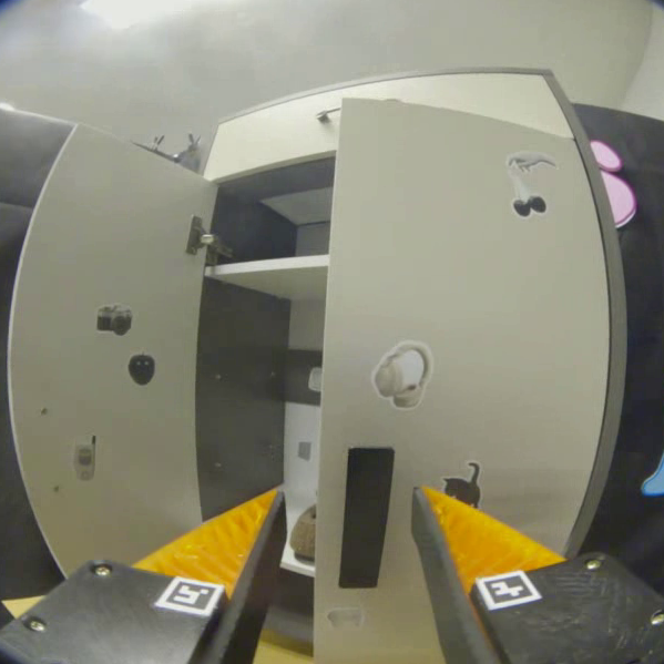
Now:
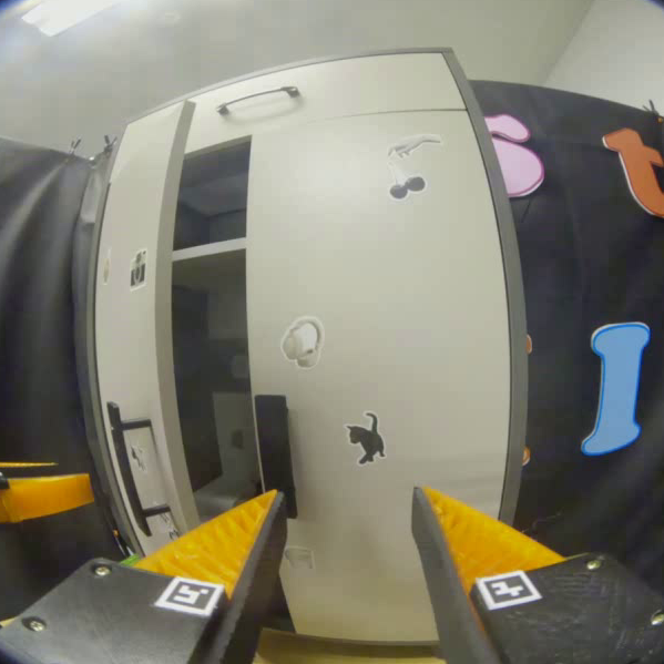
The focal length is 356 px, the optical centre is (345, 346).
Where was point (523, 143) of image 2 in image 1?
[615, 172]
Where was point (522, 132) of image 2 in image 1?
[614, 161]
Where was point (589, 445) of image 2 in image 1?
[649, 485]
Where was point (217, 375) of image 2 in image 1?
[294, 383]
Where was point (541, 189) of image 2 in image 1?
[633, 222]
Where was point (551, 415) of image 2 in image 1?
[619, 454]
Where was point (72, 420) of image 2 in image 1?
hidden
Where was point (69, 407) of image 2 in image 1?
hidden
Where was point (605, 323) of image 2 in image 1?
out of view
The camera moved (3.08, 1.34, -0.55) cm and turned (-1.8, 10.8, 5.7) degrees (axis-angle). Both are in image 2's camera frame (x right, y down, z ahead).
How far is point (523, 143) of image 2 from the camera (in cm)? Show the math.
In image 1: (615, 172)
Lens distortion: too large to triangulate
Depth ≈ 54.9 cm
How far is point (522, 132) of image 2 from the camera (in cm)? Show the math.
In image 1: (614, 161)
Lens distortion: too large to triangulate
Depth ≈ 54.9 cm
